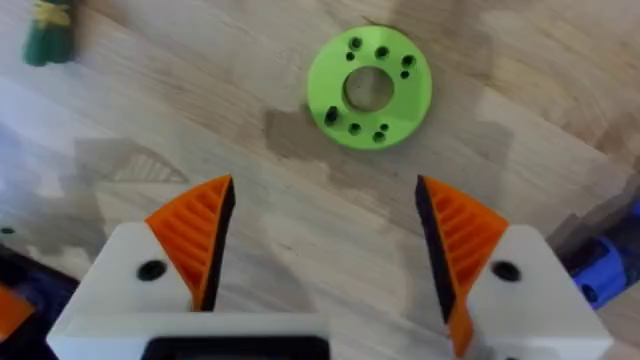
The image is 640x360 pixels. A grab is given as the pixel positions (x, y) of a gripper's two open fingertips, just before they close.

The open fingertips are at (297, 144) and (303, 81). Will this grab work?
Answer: No

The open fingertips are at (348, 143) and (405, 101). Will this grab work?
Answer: No

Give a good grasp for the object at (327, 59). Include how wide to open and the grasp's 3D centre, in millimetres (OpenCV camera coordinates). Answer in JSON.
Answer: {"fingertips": [[361, 152], [370, 89]], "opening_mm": 51, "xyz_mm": [32, -41, 285]}

